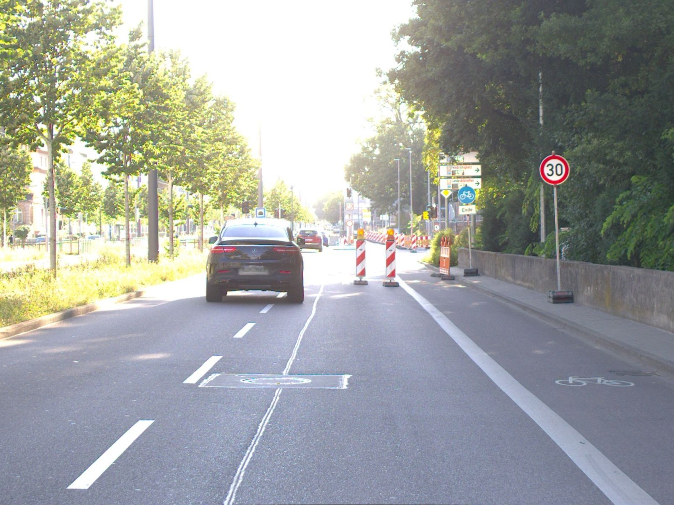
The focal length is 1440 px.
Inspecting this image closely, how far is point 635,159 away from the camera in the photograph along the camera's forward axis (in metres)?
28.7

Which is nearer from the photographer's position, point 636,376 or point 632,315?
point 636,376

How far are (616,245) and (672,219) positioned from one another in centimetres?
586

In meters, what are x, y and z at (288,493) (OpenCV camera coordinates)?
(-0.28, 1.40, 8.42)

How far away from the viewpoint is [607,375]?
15.8 meters

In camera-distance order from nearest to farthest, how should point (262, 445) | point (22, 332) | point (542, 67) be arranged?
point (262, 445)
point (22, 332)
point (542, 67)

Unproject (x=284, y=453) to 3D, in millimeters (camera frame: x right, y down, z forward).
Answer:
(-358, 1382, 9965)

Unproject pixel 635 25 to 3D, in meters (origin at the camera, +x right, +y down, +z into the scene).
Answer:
(5.44, -4.12, 26.26)

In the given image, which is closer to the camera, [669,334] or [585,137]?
[669,334]

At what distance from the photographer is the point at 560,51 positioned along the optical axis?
28975 millimetres

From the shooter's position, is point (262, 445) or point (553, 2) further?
point (553, 2)

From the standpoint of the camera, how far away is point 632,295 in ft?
77.1

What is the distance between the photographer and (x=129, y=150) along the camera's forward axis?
3946cm

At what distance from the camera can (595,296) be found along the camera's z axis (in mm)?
27147

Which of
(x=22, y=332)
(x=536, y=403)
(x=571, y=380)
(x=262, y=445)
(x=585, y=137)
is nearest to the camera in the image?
(x=262, y=445)

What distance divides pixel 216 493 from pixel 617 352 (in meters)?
11.1

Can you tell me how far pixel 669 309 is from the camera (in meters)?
20.6

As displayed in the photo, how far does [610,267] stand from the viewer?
2572 centimetres

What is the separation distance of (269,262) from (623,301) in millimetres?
7425

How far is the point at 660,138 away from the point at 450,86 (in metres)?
19.1

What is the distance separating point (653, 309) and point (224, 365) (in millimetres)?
8218

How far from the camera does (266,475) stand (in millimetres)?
9068

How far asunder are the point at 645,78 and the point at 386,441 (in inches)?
791
